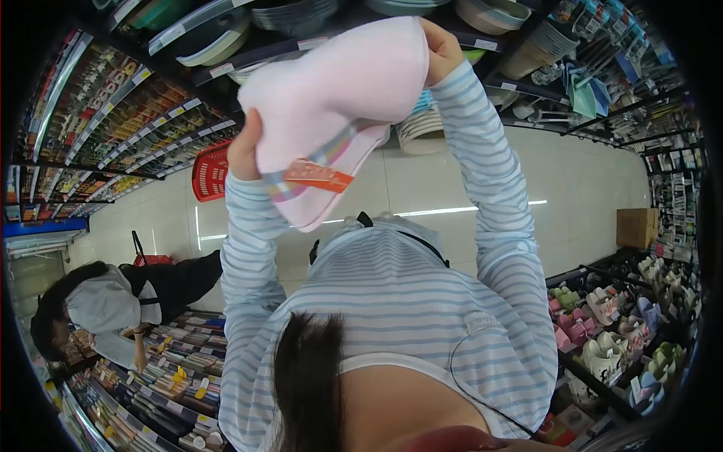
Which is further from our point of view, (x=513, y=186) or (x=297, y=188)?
(x=513, y=186)

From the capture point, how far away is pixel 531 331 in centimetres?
17.1

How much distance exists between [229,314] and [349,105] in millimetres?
319

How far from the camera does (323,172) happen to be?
0.219 metres

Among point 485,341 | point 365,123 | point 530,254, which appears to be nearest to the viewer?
point 485,341

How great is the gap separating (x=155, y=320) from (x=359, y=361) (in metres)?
1.055

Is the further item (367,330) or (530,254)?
(530,254)

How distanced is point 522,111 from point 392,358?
1639 millimetres

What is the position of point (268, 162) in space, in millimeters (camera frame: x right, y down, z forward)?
(-83, -60, 193)

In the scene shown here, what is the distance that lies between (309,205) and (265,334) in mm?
164

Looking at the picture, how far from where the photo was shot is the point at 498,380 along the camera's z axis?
0.474ft

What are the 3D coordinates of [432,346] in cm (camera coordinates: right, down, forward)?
(6.5, 10.6, 18.2)

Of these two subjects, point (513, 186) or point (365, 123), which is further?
point (513, 186)

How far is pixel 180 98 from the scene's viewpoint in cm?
61.2

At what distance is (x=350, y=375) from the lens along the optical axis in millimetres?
165

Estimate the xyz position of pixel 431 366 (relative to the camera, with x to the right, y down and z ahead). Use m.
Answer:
(0.059, 0.116, 0.165)

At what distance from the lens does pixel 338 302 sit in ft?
0.782

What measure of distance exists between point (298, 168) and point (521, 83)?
122.2cm

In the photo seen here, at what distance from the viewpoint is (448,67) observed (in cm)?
17.9

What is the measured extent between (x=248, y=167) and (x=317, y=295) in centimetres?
15.7

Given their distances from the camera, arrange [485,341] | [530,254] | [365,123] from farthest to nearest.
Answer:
[530,254] > [365,123] > [485,341]

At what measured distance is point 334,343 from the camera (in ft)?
0.631

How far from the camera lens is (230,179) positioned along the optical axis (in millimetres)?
222
